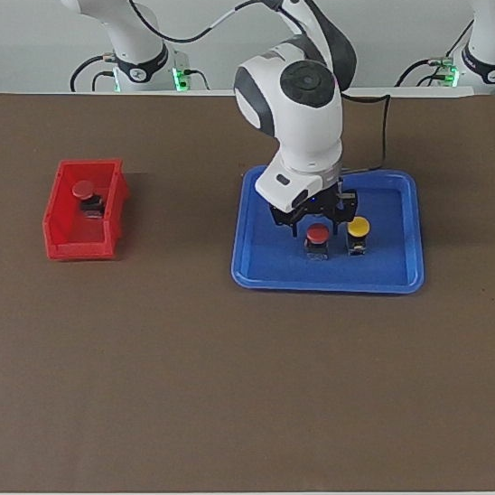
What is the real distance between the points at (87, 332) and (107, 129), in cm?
45.6
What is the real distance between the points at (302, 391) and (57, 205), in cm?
53.7
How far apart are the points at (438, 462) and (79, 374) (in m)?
0.565
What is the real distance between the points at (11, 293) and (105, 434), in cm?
31.1
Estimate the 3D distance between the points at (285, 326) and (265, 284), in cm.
7.9
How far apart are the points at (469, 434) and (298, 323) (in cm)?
31.2
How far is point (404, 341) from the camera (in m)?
0.917
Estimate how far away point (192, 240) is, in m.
1.020
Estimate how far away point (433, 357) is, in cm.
90.2
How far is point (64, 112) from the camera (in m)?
1.205
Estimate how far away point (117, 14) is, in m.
1.138
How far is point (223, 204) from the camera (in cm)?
107.1
